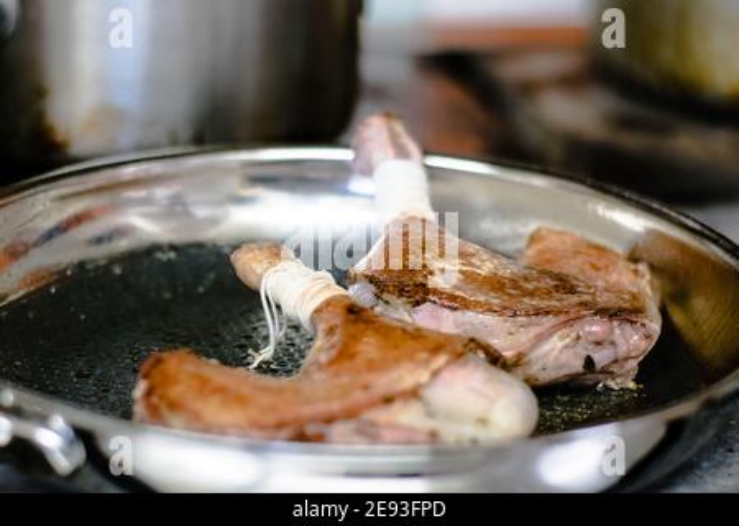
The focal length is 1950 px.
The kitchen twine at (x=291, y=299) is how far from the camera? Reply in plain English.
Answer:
It's 70.6 centimeters away.
